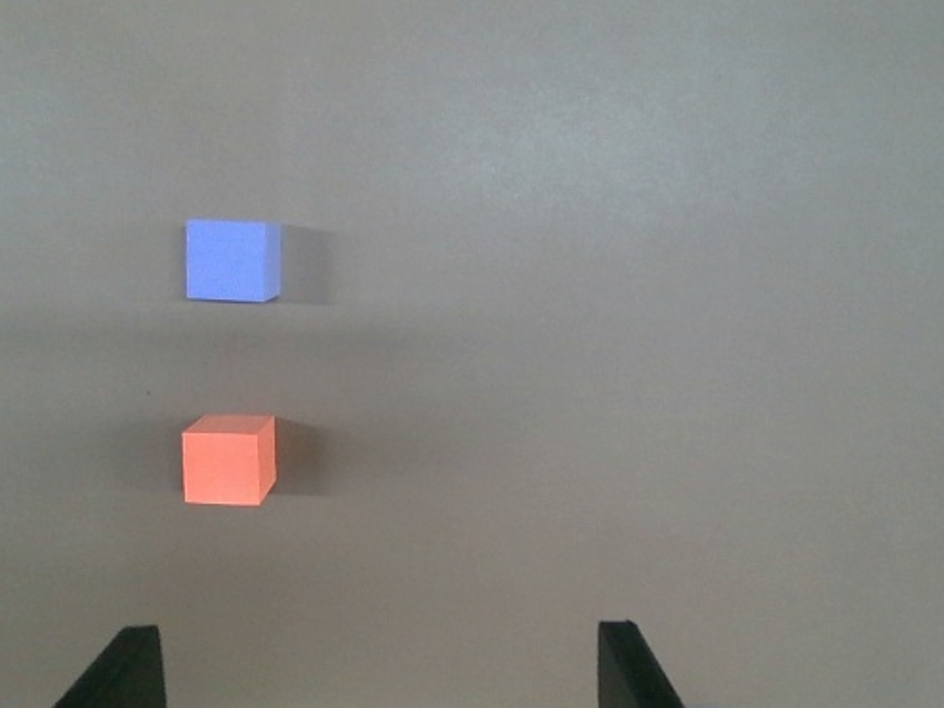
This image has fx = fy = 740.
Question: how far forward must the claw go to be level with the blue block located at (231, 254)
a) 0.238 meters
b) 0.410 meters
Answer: b

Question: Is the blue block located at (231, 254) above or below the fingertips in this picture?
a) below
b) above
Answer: b

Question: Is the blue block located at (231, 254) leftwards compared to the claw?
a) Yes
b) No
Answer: a

